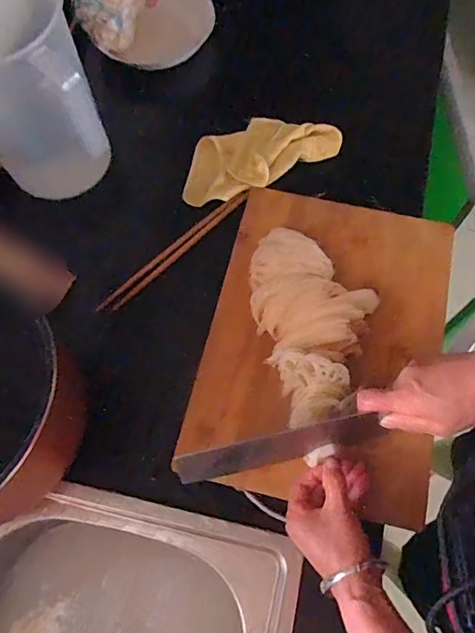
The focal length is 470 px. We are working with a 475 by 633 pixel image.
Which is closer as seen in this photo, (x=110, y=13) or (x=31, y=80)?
(x=31, y=80)

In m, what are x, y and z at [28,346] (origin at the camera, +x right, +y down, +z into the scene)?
(-0.225, 0.033, 0.525)

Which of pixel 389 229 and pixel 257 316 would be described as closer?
pixel 257 316

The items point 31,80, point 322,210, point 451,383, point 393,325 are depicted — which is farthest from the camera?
point 322,210

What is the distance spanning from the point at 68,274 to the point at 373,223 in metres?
0.377

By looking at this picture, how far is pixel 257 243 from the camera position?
56.3 cm

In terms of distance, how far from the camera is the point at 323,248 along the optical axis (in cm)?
57.5

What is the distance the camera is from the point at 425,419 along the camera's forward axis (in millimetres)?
383

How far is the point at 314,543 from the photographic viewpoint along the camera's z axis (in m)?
0.406

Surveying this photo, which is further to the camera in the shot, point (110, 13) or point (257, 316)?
point (110, 13)

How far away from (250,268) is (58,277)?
8.85 inches

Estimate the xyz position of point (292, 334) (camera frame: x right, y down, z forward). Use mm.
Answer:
(59, 19, 506)

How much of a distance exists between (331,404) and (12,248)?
401mm

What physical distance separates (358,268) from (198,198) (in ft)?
0.728

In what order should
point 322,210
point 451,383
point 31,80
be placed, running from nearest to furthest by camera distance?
point 451,383 < point 31,80 < point 322,210

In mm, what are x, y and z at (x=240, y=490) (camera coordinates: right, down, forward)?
(4, 177, 479)

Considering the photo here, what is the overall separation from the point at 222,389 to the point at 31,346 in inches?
8.38

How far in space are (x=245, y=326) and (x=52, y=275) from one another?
0.767 ft

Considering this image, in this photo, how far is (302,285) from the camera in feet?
1.720

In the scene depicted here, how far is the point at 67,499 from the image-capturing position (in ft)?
1.615

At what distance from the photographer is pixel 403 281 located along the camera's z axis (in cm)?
55.8

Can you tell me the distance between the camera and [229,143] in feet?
2.055

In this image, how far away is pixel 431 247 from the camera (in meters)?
0.565
